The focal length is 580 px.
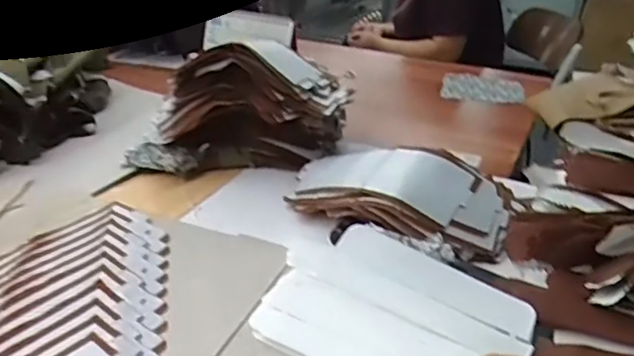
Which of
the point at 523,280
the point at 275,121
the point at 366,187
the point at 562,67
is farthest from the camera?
the point at 562,67

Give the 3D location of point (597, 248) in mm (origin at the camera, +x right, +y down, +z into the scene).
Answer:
(306, 78, 637)

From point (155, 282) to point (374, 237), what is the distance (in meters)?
0.25

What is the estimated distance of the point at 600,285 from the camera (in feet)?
2.00

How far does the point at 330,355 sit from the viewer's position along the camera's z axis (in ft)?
1.81

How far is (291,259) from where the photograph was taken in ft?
2.21

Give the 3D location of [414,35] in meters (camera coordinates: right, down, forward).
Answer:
(0.306, -0.448, 1.835)

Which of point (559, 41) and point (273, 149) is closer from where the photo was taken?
point (273, 149)

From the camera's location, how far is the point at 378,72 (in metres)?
2.11

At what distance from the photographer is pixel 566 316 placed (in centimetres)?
59.6

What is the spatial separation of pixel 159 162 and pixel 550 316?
557 millimetres

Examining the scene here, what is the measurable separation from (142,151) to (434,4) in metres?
1.13

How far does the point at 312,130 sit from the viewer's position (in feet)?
2.87

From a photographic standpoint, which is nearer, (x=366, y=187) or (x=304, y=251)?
(x=304, y=251)

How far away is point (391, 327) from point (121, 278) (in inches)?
11.77

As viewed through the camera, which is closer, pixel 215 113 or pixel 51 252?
pixel 51 252

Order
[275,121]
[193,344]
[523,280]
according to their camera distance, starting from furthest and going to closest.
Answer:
[275,121] → [523,280] → [193,344]

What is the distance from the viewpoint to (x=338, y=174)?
803 millimetres

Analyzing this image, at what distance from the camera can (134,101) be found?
3.712 feet

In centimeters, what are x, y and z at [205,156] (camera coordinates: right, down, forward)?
(-17.1, -3.4, 89.6)

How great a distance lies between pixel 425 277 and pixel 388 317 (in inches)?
2.53

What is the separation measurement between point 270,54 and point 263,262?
0.37 meters

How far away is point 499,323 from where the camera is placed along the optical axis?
574 mm
